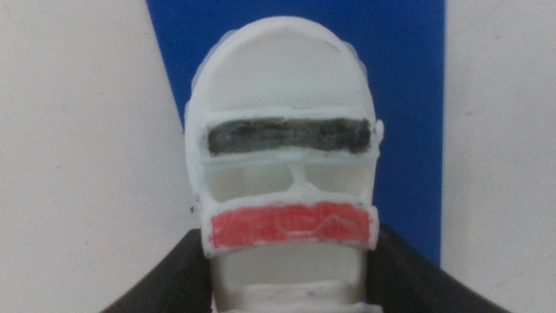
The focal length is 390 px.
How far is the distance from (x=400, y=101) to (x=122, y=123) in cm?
10.4

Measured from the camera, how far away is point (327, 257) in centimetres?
10.0

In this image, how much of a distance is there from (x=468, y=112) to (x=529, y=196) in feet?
0.176

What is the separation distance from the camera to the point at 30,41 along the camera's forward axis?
0.131 meters

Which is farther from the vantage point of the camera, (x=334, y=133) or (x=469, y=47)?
(x=469, y=47)

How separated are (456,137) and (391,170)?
29 millimetres

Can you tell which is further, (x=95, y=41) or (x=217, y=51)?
(x=95, y=41)

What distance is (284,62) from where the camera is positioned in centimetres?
10.3

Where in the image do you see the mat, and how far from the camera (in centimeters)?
(404,96), 14.9 centimeters

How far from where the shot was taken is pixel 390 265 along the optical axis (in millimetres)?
97

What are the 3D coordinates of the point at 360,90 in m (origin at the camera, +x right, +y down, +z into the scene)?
(0.021, -0.018, 0.107)

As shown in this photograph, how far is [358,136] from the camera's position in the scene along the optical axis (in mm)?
102

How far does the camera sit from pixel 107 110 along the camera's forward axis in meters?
0.142

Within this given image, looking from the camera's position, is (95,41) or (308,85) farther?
(95,41)

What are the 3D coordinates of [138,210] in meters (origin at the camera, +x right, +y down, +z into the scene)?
(-0.058, 0.021, 0.159)

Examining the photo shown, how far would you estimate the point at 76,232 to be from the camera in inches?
6.34

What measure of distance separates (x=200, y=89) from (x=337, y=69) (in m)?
0.038

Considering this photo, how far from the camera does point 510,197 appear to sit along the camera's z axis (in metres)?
0.174

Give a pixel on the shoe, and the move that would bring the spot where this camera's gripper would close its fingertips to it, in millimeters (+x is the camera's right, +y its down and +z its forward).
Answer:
(287, 96), offset (-2, -45, -17)
